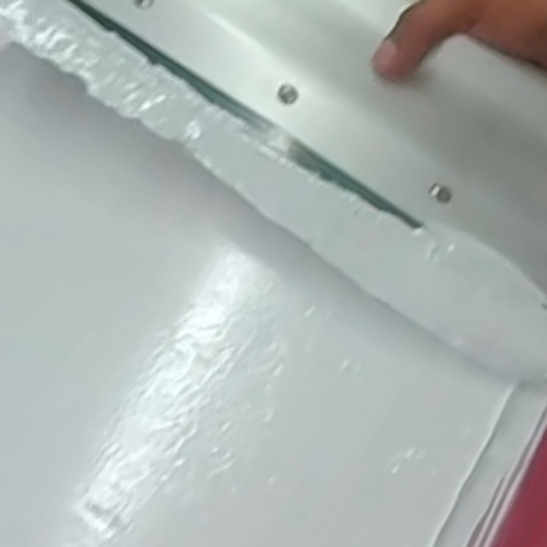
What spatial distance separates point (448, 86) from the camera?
492 mm

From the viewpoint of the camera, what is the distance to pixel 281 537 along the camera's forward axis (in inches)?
20.15

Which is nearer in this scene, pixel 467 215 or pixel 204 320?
pixel 467 215

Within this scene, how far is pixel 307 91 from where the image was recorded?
508 mm

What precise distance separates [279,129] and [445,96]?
0.299 ft

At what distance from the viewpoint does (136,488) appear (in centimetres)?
52.2

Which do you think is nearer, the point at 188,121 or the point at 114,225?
the point at 188,121

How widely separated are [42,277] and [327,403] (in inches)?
7.26

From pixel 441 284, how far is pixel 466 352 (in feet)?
0.13

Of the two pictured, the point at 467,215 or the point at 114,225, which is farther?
the point at 114,225

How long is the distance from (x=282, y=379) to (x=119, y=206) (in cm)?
14.5

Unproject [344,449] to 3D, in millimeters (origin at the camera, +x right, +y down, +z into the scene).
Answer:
(39, 95, 521)

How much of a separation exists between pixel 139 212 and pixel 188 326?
3.05 inches

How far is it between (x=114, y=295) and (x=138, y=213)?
5.0cm

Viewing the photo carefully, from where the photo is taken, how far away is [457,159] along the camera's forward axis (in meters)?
0.50

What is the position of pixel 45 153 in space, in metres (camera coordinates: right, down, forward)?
(-0.137, -0.073, 0.590)

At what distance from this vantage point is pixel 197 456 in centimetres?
52.2

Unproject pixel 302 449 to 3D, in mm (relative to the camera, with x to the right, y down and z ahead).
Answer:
(16, 95, 523)

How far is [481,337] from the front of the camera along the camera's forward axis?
50.5 cm

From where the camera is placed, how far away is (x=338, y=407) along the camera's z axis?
526mm

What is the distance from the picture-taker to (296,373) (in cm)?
53.2
